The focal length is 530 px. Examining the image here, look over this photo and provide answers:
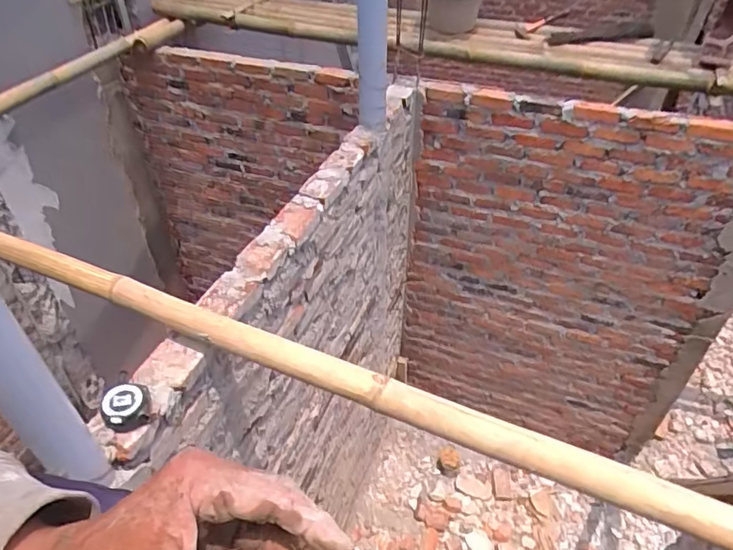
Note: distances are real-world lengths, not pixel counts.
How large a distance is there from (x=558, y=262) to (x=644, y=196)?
0.568 meters

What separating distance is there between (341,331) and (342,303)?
122mm

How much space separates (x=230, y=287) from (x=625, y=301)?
2.167m

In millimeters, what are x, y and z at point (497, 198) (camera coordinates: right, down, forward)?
(653, -382, 2654)

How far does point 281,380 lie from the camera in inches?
62.00

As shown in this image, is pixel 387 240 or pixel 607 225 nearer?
pixel 607 225

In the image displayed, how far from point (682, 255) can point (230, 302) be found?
2090 mm

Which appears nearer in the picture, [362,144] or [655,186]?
[362,144]

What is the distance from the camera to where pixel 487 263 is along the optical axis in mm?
2915

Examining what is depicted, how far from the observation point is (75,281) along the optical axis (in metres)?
1.186

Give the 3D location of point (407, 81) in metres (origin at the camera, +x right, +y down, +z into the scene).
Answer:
(0.195, -0.914, 2.521)

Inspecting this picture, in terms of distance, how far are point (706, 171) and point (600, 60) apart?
67.1cm

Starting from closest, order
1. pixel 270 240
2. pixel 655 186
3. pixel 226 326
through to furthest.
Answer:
pixel 226 326 → pixel 270 240 → pixel 655 186

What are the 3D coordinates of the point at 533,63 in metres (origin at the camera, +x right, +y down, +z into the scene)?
(0.728, -0.923, 2.328)

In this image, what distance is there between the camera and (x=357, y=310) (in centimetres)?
238.7

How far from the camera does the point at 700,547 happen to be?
193.6cm

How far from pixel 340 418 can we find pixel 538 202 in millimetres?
1392

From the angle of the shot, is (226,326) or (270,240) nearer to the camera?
(226,326)

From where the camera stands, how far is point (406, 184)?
9.333ft

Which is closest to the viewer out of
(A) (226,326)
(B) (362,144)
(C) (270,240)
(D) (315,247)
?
(A) (226,326)

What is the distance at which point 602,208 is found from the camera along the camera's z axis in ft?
7.865

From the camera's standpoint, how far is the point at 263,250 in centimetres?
139.9

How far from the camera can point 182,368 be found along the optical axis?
3.542 ft
